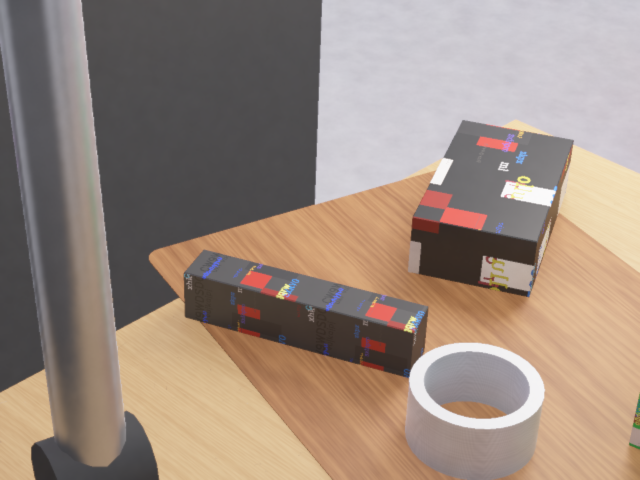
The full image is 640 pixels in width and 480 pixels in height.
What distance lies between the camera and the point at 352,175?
2938 millimetres

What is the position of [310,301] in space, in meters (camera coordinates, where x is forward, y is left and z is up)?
(1.051, 0.007, -0.048)

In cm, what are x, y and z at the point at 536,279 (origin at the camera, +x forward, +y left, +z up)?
(116.5, -18.6, -3.4)

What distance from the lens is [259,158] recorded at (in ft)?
5.244

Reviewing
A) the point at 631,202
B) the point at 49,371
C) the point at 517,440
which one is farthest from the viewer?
the point at 631,202

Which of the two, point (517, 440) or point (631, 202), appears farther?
point (631, 202)

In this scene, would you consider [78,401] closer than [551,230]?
Yes

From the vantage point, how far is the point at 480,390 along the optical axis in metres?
1.020

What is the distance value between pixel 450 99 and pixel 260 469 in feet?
7.784

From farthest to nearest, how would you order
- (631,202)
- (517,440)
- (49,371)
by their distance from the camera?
(631,202), (517,440), (49,371)

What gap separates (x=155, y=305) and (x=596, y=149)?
5.676 feet

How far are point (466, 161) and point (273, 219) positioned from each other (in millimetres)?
182

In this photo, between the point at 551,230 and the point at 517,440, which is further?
the point at 551,230

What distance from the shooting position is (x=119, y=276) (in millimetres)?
1504

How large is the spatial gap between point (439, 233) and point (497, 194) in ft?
0.235

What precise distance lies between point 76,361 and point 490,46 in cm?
288.3

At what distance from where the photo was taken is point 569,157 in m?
1.248

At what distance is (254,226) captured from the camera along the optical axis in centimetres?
122.1

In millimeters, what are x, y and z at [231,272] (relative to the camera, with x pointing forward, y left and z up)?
(1080, 70, -26)

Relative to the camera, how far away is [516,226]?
112.9 cm

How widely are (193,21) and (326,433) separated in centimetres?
58.7

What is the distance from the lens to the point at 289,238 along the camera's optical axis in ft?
3.958

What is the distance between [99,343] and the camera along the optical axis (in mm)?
740
